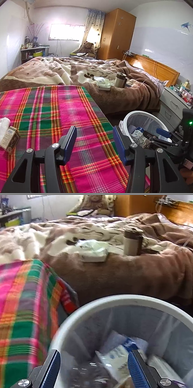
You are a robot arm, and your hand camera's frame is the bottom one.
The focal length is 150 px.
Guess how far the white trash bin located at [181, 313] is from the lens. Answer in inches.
9.1 in.
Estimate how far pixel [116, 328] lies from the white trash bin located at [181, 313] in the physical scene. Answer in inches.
5.0 in.
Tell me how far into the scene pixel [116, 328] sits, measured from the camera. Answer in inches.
11.1 in.
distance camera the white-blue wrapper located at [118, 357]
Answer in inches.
8.4 in.
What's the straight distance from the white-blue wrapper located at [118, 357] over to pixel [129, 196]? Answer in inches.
78.4 in.
